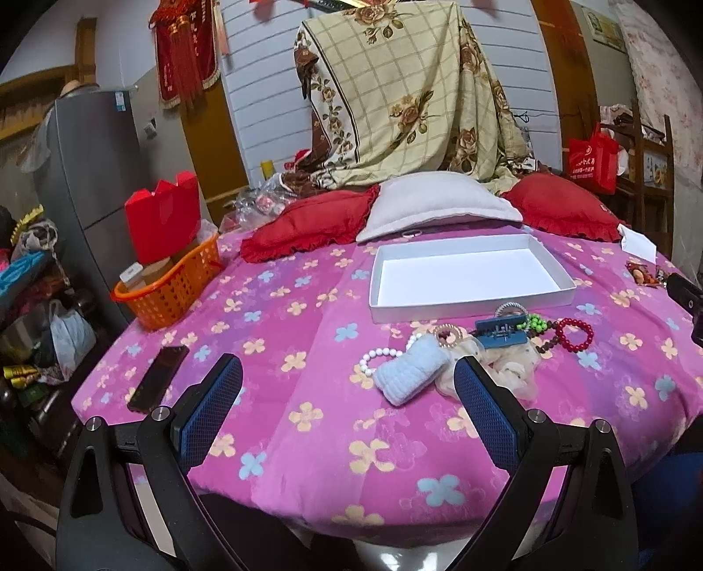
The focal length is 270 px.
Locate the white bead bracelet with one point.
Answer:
(376,358)

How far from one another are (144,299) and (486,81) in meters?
1.433

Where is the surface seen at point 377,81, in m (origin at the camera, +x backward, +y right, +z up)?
(-0.928, 0.129, 0.899)

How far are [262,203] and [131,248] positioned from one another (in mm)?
742

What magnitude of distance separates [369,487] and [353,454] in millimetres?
42

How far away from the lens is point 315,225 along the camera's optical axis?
28.06 inches

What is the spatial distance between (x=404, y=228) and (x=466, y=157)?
694 millimetres

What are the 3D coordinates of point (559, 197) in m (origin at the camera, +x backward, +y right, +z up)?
(-0.529, 0.563, 0.240)

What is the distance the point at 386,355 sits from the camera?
13.66 inches

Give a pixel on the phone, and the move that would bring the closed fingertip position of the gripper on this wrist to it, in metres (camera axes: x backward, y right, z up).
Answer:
(158, 379), offset (-0.235, -0.326, -0.124)

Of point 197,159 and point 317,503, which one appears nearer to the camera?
point 317,503

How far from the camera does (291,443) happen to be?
0.847 ft

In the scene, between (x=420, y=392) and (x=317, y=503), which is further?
(x=420, y=392)

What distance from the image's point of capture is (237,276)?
2.142 feet

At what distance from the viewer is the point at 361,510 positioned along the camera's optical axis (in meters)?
0.183

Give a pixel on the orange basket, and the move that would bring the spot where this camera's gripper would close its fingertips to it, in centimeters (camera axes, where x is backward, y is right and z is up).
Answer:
(172,290), offset (-37.4, -38.4, 2.8)

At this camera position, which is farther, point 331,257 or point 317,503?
point 331,257

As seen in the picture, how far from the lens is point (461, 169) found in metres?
1.078

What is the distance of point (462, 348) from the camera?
29.3cm

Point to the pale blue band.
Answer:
[411,374]

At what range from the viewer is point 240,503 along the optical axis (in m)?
0.197
